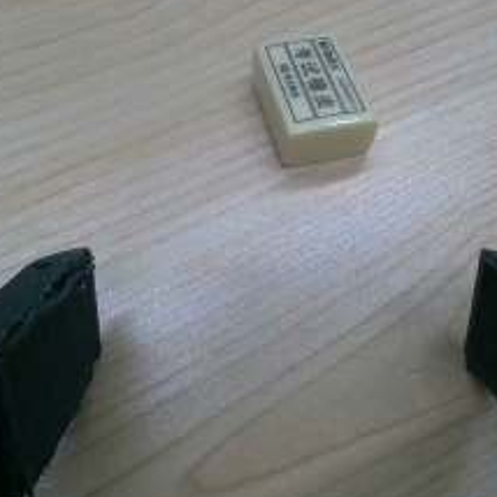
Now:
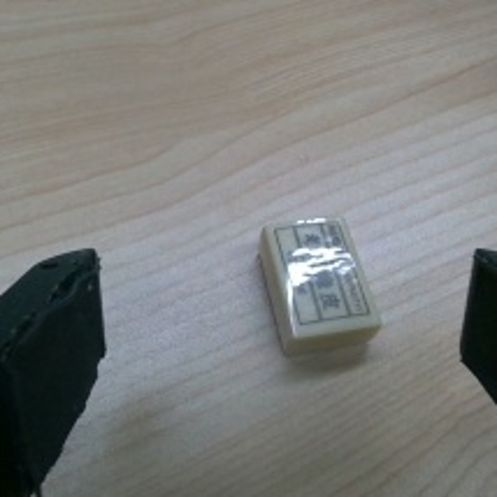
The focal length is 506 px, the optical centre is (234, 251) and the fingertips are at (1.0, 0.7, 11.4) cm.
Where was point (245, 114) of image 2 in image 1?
out of view
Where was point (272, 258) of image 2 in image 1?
[265, 74]
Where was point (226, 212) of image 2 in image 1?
[218, 53]
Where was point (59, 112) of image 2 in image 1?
out of view
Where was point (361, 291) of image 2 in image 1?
[354, 91]
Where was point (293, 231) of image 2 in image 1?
[284, 47]
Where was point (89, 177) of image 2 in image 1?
[78, 32]
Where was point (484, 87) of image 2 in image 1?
out of view
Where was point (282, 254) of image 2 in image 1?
[274, 67]
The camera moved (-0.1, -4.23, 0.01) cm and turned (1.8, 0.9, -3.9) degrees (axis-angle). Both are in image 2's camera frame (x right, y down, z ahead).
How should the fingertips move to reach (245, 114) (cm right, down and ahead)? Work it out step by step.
In image 1: out of view, so can't triangulate
Depth ≈ 16.9 cm
Right of the camera = (x - centre x) · depth / focal length = (245 - 234) · 16.9 / 506 = 0.4 cm
Down from the camera = (y - centre y) · depth / focal length = (114 - 251) · 16.9 / 506 = -4.6 cm
Offset = (right, down, depth) - fingertips = (0.4, -4.6, 16.9) - (1.0, 0.7, 11.4) = (-0.6, -5.3, 5.5) cm
Is that point where the fingertips would close? no
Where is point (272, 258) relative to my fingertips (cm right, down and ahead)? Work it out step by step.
In image 1: (265, 74)
Lens distortion: small
Corrected for the turn = (265, 74) rotated by (-1.8, -0.9, 3.9) degrees = (268, 94)
Disparity in y = 94 - 258 = -164 px
Pixels from centre = 94 - 251 = -157 px
Depth = (focal length · move down - pixels from centre · move ahead) / disparity = (506 · (-4.23) - (-157) · 0.01) / (-164) = (-2140.38 - (-1.57)) / (-164) = -2138.81 / (-164) = 13.0 cm
Right of the camera = (x - centre x) · depth / focal length = (272 - 234) · 13.0 / 506 = 1.0 cm
Down from the camera = (y - centre y) · depth / focal length = (258 - 251) · 13.0 / 506 = 0.2 cm
Offset = (right, down, depth) - fingertips = (1.0, 0.2, 13.0) - (1.0, 0.7, 11.4) = (0.0, -0.5, 1.6) cm
Is that point where the fingertips would close? no
